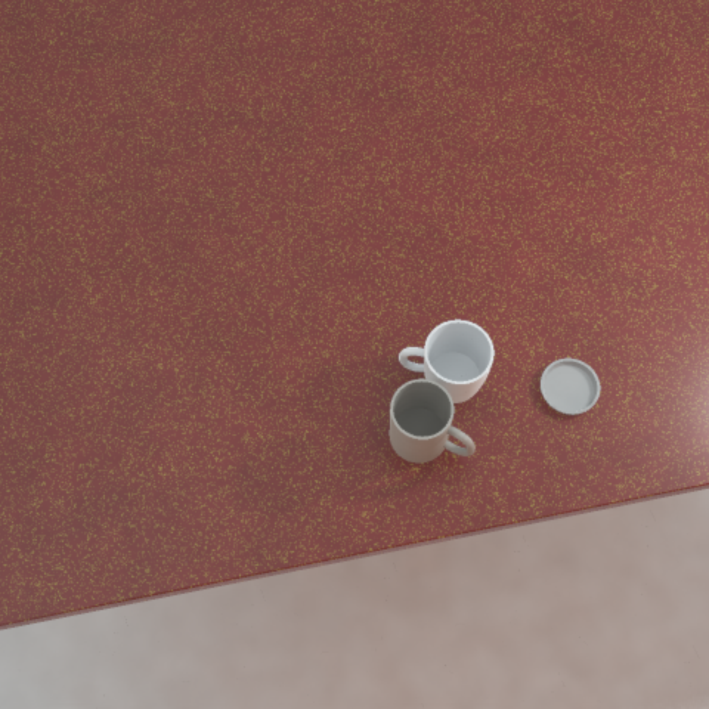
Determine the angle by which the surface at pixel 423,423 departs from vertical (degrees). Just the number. 90
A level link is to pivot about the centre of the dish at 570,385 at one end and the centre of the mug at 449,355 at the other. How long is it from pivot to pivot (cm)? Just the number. 14.6
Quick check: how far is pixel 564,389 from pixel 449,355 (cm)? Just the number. 15.1
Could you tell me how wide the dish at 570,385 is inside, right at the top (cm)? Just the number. 6.8
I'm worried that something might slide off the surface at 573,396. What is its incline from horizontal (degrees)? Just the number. 0
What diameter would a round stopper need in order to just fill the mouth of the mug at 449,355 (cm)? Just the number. 7.6
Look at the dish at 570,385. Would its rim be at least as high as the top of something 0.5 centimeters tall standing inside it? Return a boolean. True
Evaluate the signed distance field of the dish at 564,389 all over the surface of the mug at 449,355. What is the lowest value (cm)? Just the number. 7.2
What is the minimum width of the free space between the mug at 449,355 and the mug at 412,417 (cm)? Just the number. 1.0
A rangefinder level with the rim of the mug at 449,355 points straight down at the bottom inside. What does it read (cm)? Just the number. 8.0
